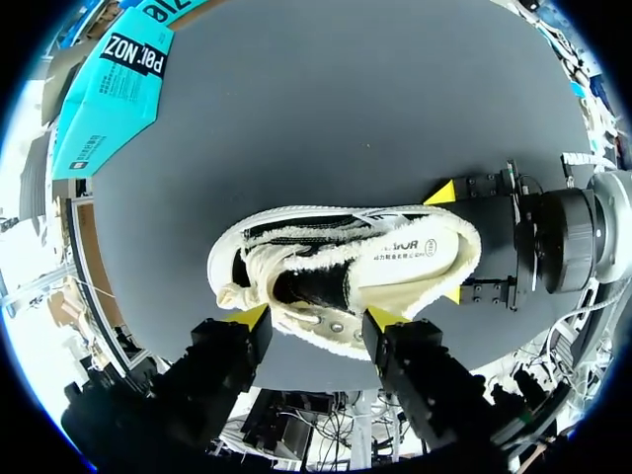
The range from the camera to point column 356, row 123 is 18 cm.
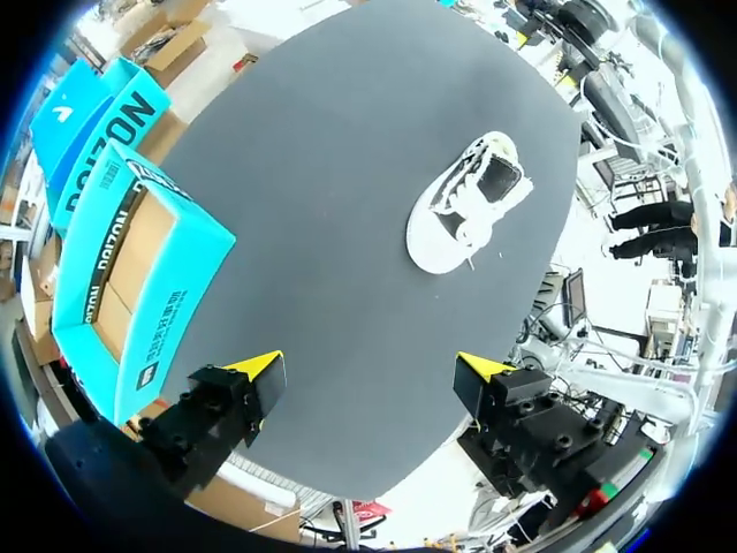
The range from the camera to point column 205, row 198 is 29 cm.
